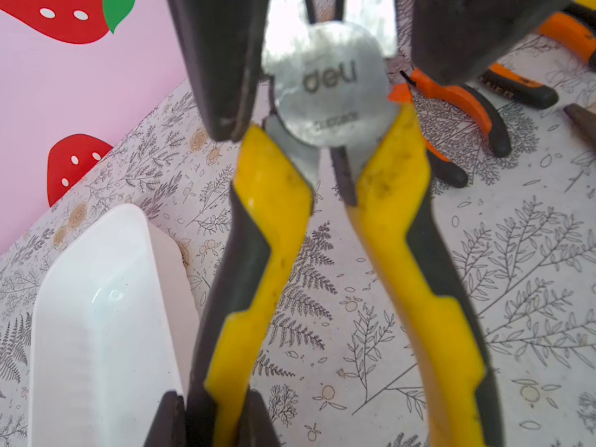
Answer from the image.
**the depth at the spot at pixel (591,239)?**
0.226m

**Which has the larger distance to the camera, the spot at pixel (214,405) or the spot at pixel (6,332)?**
The spot at pixel (6,332)

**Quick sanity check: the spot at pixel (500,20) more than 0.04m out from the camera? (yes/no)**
Yes

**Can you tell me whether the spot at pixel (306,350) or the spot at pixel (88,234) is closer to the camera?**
The spot at pixel (306,350)

